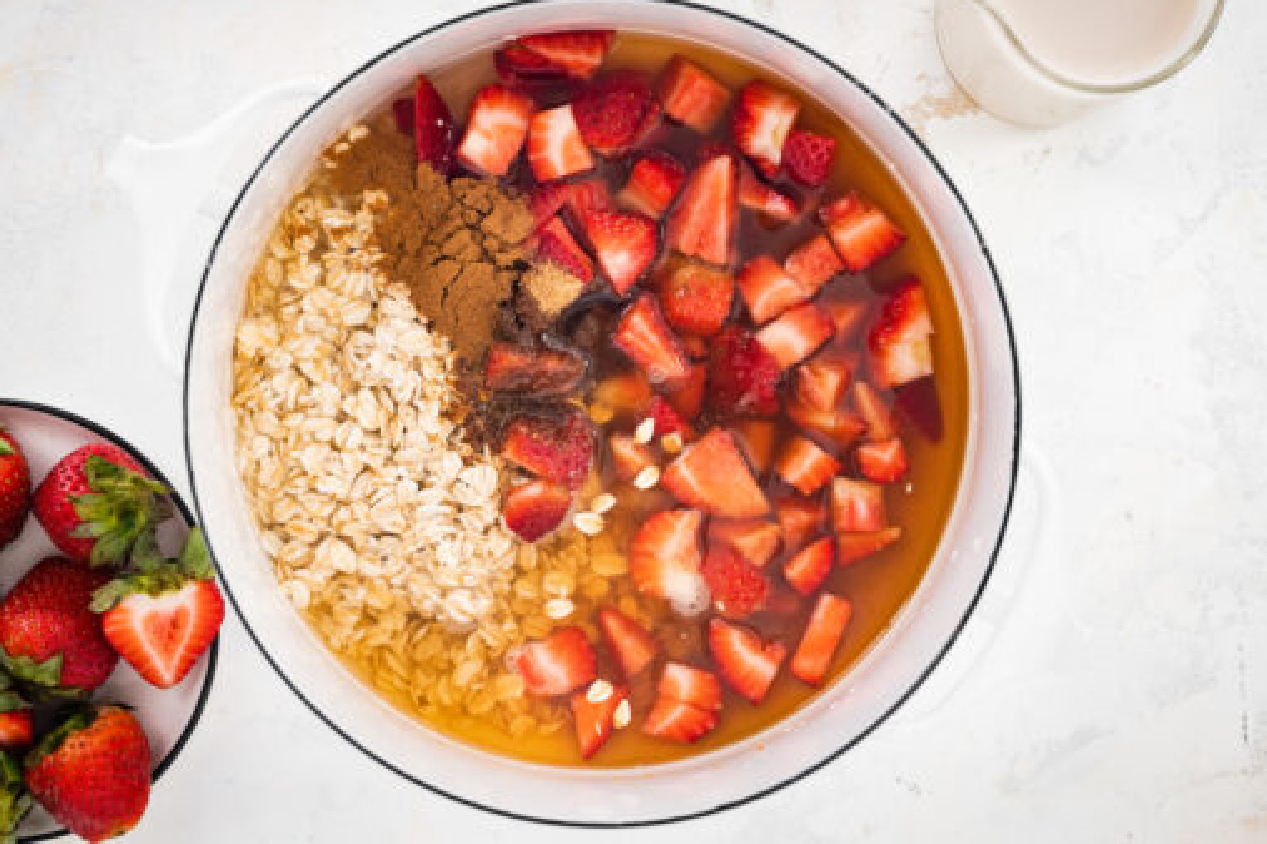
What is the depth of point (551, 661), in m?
0.636
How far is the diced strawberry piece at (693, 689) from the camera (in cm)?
63.5
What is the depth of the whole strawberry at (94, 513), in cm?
60.8
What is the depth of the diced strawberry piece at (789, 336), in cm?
62.3
